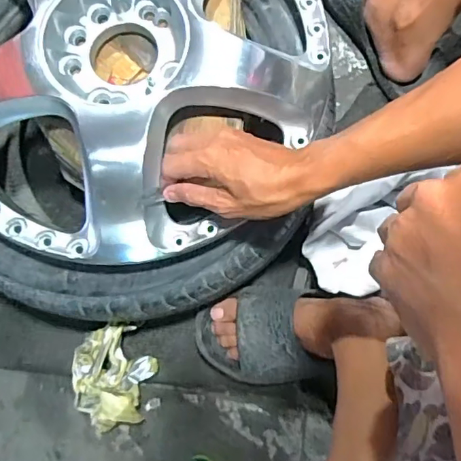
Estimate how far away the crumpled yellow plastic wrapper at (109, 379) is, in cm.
62.7
